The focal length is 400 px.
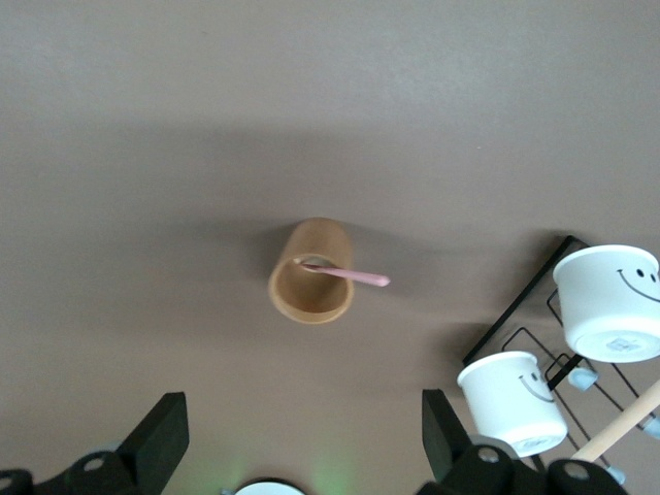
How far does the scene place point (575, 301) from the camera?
38.6 centimetres

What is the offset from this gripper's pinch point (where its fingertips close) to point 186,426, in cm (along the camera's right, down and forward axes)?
(-4.4, 0.7, -1.6)

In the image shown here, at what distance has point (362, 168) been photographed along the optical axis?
0.476m

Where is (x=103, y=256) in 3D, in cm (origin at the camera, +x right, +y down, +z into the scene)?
(-30.7, 1.0, 53.3)

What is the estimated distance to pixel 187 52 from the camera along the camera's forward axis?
0.439 metres

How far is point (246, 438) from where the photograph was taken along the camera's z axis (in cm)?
63.8

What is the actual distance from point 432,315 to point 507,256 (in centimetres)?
12.4

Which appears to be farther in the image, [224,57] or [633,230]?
[633,230]

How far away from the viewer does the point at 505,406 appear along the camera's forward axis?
414 mm

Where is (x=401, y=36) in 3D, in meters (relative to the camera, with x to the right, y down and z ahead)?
(0.074, -0.227, 0.424)

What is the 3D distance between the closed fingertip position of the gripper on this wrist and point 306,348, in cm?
41.6

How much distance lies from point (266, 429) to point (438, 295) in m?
0.347

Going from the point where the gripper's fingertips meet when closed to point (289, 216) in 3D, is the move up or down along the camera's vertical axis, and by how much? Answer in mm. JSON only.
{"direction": "up", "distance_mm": 101}

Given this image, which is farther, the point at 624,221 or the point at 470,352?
the point at 470,352

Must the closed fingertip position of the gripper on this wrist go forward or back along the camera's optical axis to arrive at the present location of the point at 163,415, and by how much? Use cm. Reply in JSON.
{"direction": "back", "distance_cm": 3.5}

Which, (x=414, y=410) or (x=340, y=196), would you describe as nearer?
(x=340, y=196)

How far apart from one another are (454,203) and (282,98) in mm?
239

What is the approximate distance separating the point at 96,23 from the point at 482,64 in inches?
16.67

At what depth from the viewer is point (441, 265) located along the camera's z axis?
516mm

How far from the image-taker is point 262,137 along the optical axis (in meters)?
0.469

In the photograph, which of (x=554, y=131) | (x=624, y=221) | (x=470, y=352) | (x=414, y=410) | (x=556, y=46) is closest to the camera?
(x=556, y=46)

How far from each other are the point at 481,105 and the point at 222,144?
0.301 meters

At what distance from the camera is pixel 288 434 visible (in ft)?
2.069

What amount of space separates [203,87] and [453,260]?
1.202 feet

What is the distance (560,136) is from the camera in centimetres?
45.2

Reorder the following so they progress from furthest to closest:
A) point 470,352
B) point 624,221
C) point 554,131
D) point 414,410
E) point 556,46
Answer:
point 414,410 > point 470,352 > point 624,221 > point 554,131 > point 556,46

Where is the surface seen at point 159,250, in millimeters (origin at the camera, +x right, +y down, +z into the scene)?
(-228, 1, 526)
